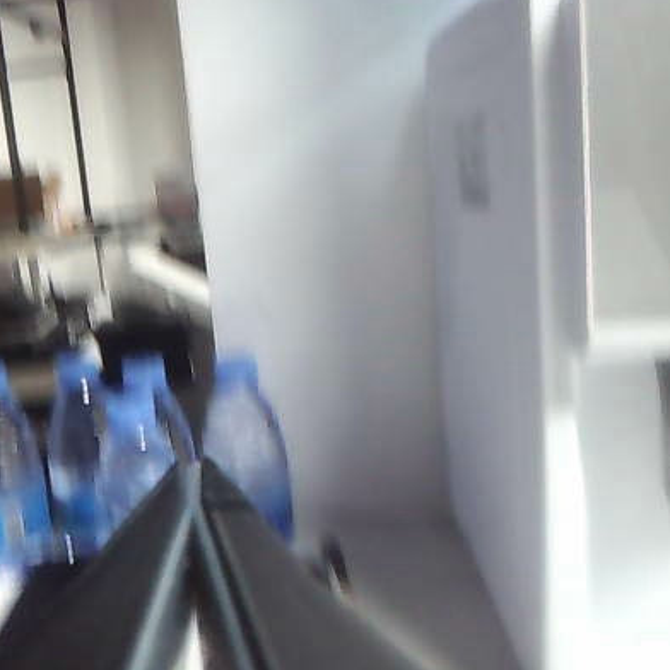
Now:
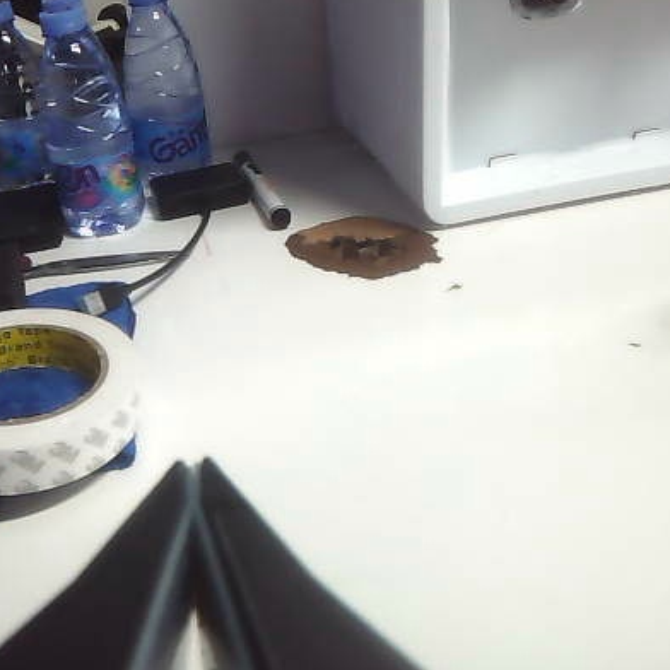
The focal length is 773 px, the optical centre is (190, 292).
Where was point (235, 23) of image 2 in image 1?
[334, 393]
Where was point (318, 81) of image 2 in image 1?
[430, 464]
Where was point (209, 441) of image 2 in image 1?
out of view
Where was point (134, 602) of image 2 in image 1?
on the gripper
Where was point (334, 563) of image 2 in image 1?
out of view
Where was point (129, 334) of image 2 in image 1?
out of view
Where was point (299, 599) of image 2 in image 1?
on the gripper
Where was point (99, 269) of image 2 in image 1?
out of view
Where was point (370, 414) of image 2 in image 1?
out of view
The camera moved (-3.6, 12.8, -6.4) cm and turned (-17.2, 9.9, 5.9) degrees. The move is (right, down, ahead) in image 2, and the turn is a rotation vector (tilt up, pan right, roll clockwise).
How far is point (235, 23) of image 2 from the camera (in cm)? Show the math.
In image 1: (334, 393)
Lens distortion: small
Corrected for the turn = (334, 393) rotated by (17.2, -9.9, -5.9) degrees = (196, 151)
Disparity in y = 151 - 23 = 128 px
Pixels from centre = 151 - 292 = -141 px
Depth = (focal length · move down - pixels from centre · move ahead) / disparity = (773 · 12.8 - (-141) · (-6.4)) / 128 = (9894.4 - 902.4) / 128 = 8992 / 128 = 70.2 cm
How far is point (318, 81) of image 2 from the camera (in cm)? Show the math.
In image 1: (430, 464)
Lens distortion: small
Corrected for the turn = (430, 464) rotated by (17.2, -9.9, -5.9) degrees = (290, 209)
Disparity in y = 209 - 81 = 128 px
Pixels from centre = 209 - 292 = -83 px
Depth = (focal length · move down - pixels from centre · move ahead) / disparity = (773 · 12.8 - (-83) · (-6.4)) / 128 = (9894.4 - 531.2) / 128 = 9363.2 / 128 = 73.2 cm
